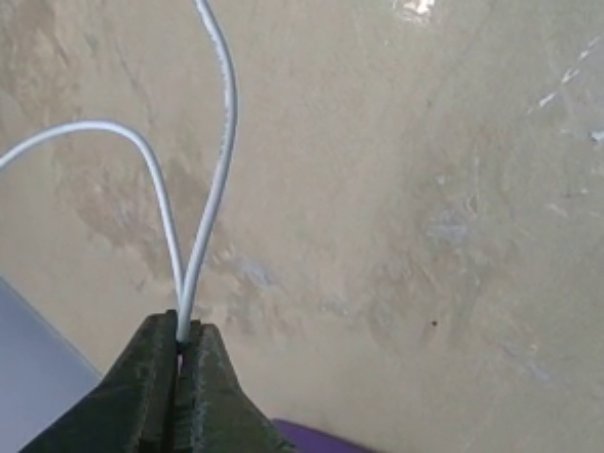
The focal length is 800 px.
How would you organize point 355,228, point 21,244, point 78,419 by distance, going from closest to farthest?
point 78,419 → point 355,228 → point 21,244

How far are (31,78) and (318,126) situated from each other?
201 mm

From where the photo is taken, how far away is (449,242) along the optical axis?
0.290 meters

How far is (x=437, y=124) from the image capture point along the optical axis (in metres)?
0.276

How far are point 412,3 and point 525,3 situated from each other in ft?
0.127

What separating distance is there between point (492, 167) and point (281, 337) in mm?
142

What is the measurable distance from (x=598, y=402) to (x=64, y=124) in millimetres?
293

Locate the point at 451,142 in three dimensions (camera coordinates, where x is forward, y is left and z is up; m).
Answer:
(0.275, -0.050, 0.029)

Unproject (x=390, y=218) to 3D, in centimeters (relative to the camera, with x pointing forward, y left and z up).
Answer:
(30.4, -3.2, 0.3)

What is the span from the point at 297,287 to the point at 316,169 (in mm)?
59

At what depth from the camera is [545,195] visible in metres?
0.260

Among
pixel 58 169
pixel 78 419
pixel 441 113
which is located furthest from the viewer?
pixel 58 169

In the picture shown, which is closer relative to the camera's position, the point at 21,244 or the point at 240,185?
the point at 240,185

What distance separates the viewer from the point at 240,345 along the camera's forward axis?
0.391 meters

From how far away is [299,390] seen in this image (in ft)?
1.227

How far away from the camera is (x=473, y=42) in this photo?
0.257m

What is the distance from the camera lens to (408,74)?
276 mm

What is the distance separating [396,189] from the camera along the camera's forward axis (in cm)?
29.7

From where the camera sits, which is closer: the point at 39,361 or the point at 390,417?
the point at 390,417

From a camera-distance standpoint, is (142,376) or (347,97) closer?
(142,376)

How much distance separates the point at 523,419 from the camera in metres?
0.298

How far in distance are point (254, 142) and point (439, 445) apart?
0.473ft

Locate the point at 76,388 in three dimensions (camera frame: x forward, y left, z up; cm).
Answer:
(56.8, 16.3, -11.7)
